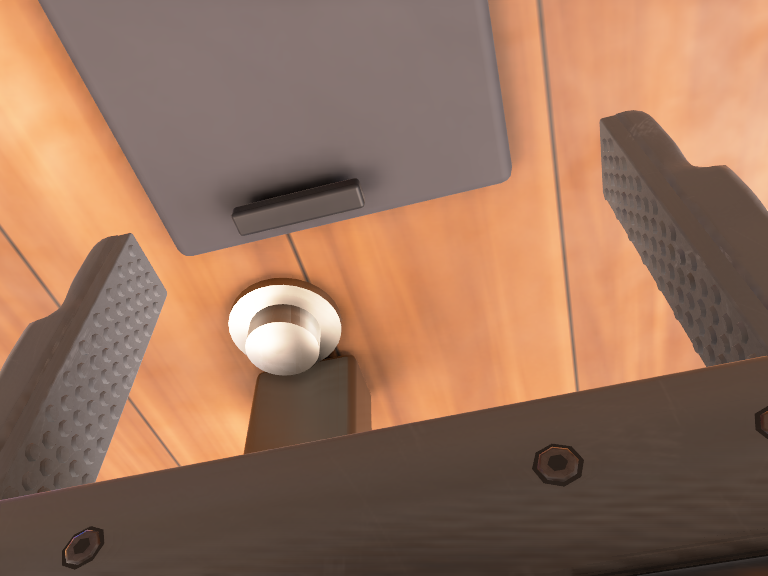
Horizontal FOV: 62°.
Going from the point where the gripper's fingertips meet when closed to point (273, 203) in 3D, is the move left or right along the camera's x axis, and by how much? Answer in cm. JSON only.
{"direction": "left", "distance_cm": 4.2}

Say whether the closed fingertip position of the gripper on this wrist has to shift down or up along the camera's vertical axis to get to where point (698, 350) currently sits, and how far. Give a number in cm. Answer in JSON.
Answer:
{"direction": "down", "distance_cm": 2.8}

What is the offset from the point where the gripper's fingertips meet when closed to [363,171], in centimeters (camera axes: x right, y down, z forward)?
(-0.4, -3.2, 12.3)

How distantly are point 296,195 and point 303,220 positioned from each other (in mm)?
11

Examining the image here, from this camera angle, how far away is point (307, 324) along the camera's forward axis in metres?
0.33

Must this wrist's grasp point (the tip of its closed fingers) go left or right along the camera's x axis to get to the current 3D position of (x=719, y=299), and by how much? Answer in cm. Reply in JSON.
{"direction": "right", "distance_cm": 5.4}

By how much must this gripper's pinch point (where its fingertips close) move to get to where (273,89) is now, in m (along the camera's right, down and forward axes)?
(-0.039, -0.060, 0.099)

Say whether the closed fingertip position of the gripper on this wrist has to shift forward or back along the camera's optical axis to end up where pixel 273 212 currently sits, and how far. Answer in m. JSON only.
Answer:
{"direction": "forward", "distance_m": 0.118}

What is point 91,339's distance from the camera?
0.424 feet

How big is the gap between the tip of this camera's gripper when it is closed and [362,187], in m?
0.13

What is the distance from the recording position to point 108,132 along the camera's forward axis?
0.28m

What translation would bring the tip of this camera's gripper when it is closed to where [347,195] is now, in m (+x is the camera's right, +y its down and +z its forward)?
(-0.011, -0.021, 0.114)

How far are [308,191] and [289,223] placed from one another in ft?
0.05

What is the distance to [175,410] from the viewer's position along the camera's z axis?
389 mm

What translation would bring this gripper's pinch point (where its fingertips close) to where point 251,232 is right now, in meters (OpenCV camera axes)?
(-0.053, -0.006, 0.124)

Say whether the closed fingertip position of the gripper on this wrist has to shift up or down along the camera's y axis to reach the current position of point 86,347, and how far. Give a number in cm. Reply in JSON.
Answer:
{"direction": "down", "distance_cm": 3.0}

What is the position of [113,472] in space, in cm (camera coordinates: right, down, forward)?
(-18.0, 12.3, 42.5)

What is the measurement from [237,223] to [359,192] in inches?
2.14

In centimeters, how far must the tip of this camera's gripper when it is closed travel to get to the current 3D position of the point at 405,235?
16.3

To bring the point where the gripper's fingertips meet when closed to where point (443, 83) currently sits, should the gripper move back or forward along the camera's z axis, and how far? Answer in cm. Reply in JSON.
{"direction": "forward", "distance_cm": 10.0}
